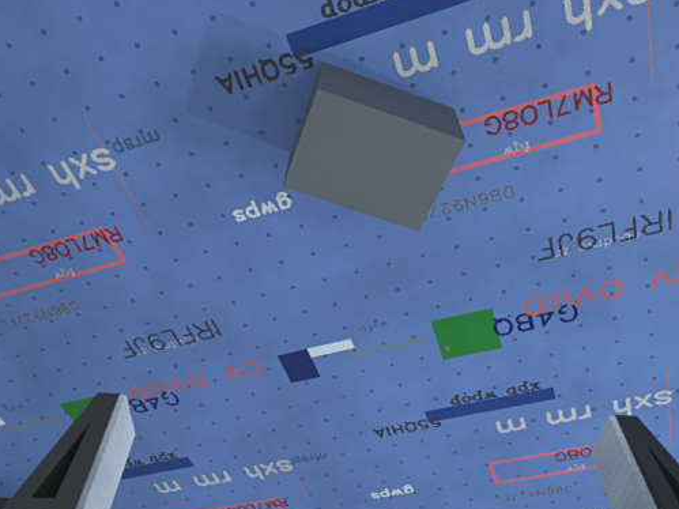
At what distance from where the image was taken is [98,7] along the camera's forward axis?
0.753 ft

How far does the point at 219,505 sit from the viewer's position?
0.42 m

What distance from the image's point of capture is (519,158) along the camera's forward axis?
0.26 metres

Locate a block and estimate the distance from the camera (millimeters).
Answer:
(373,147), 227 millimeters

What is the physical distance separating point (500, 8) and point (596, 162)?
82 mm

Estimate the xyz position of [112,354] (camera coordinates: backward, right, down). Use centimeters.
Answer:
(-33.8, -12.8, 5.6)

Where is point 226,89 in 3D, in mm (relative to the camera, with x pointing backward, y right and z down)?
(-248, -47, -69)

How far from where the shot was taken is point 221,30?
234 mm

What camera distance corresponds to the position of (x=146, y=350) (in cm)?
33.5

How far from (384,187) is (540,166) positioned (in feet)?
0.25

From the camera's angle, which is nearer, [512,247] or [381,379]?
[512,247]

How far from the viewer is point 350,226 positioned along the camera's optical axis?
0.29 meters

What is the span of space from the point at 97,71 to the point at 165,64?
0.03 meters

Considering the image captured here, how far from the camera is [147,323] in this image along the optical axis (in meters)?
0.32

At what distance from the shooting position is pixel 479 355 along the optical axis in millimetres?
332

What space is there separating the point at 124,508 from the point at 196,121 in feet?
0.99
